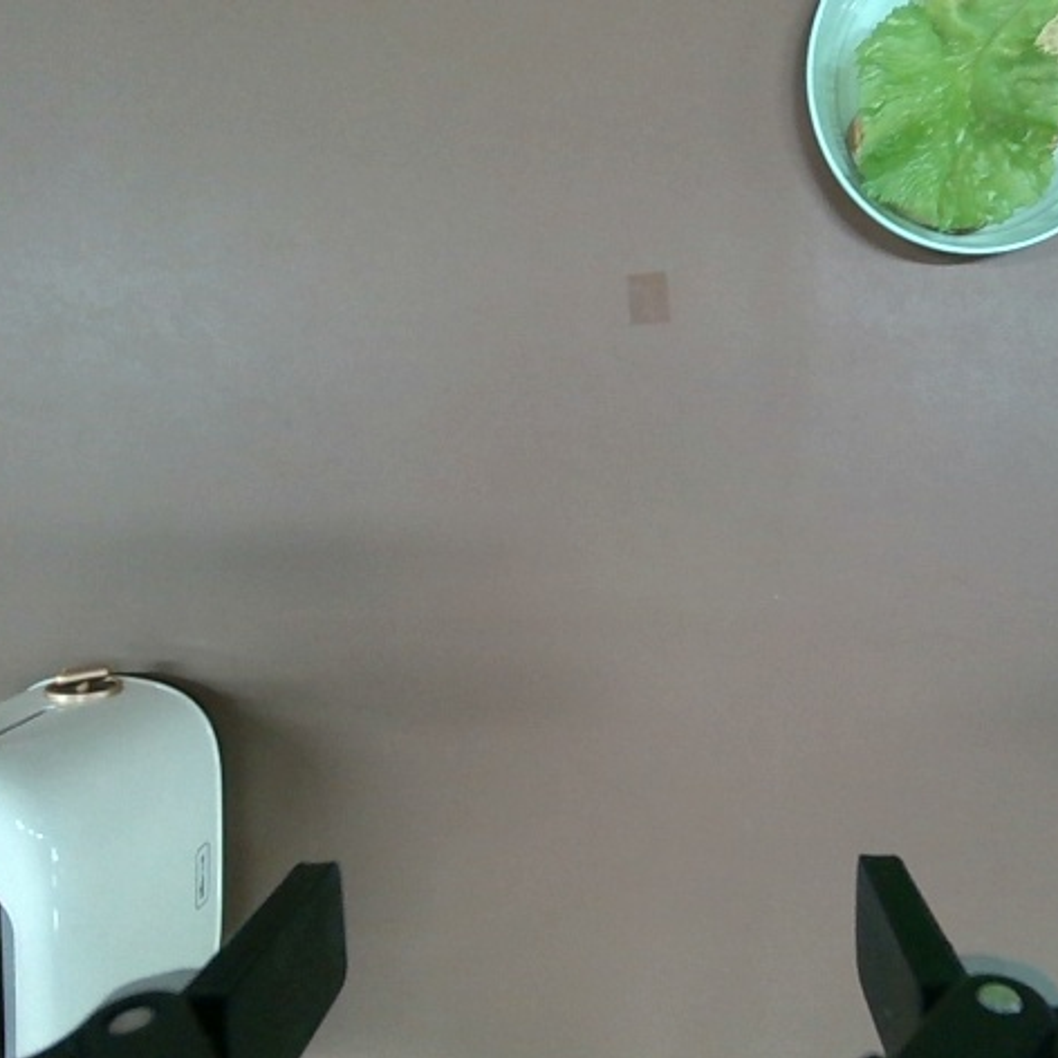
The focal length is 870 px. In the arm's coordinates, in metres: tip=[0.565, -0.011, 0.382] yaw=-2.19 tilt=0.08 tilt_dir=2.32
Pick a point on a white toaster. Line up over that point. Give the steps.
White toaster: pixel (77, 790)
Spot straight below the gripper: (652, 546)
Offset right in the picture ≈ -0.297 m
Offset up in the picture ≈ -0.102 m
Picture right, in the arm's axes = (cos(yaw), sin(yaw)) = (cos(-2.19), sin(-2.19)) = (-0.580, -0.814)
Picture up, in the arm's axes = (-sin(yaw), cos(yaw)) = (0.814, -0.580)
Move = offset right × picture right + offset up × picture up = -0.297 × (-0.580, -0.814) + (-0.102) × (0.814, -0.580) = (0.089, 0.301) m
Goal = tip + move = (0.565, -0.011) + (0.089, 0.301) = (0.654, 0.290) m
Distance to move = √(0.089² + 0.301²) = 0.314 m
Lined up before moving (within 0.02 m)? 0.314 ≥ 0.02, so no
